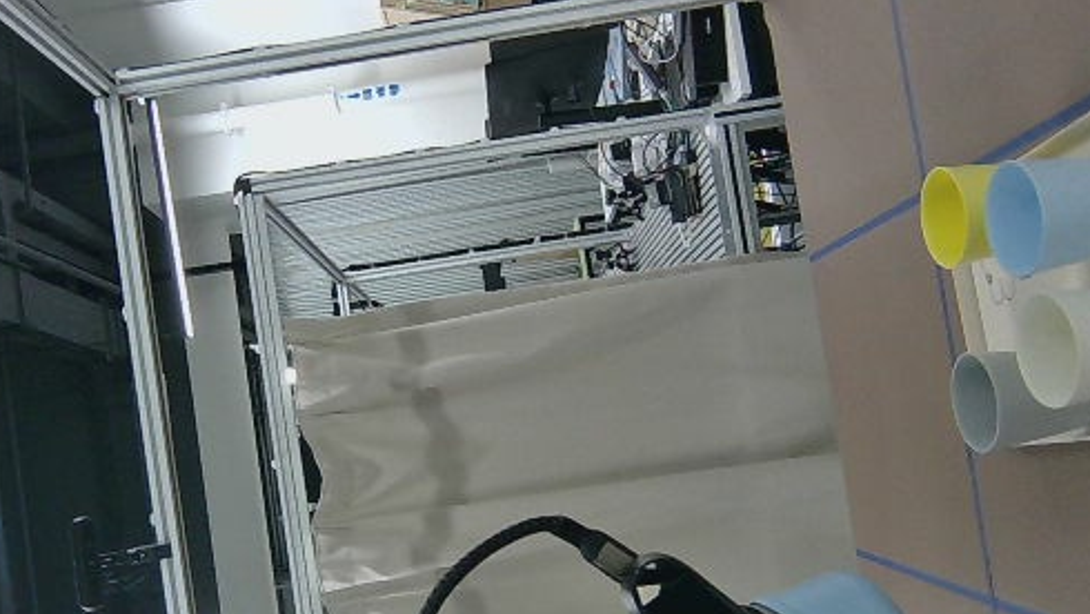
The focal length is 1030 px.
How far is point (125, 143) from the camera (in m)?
1.43
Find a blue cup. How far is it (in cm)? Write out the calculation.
Pixel: (1055, 214)
Edge pixels: (1065, 158), (1082, 259)
Size in the image = sqrt((1082 - 1065)^2 + (259 - 158)^2) = 102 px
Actual size ≈ 6.5 cm
Distance from the camera = focal length * actual size / size in the image = 1030 * 6.5 / 102 = 65.6 cm
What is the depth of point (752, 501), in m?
1.91
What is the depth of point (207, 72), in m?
1.42
